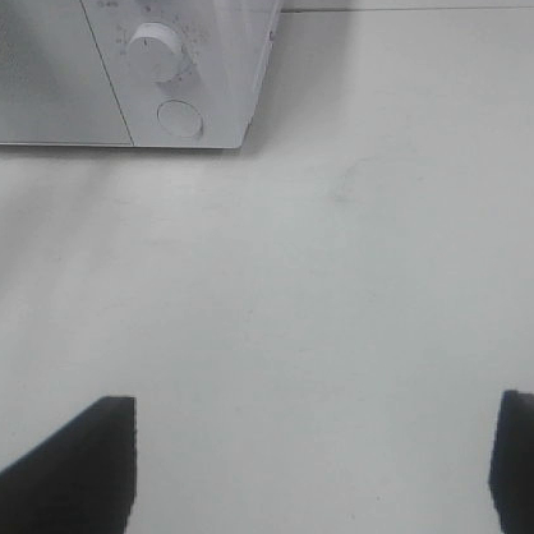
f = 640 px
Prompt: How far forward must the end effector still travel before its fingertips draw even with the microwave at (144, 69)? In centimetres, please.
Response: Measured along the approach axis, the fingertips are short of the microwave at (144, 69) by 38.1 cm.

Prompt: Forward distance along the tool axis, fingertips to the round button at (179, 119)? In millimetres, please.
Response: The round button at (179, 119) lies ahead of the gripper tips, along the gripper axis, by 421 mm.

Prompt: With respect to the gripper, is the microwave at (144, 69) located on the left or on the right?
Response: With respect to the fingers, the microwave at (144, 69) is located on the left.

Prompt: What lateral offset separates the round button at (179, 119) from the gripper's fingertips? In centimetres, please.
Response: The left/right gap between the gripper fingers and the round button at (179, 119) measures 9.8 cm left.

